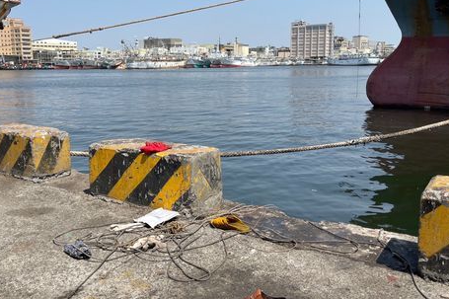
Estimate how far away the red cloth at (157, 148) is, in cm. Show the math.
Edges: (140, 148), (171, 147)
Physical size ≈ 33.1 cm
Apparent size = √((171 - 140)² + (148 - 147)²) = 31 px
Focal length ≈ 440 px
Depth = focal length × physical size / apparent size = 440 × 33.1 / 31 = 469.8 cm
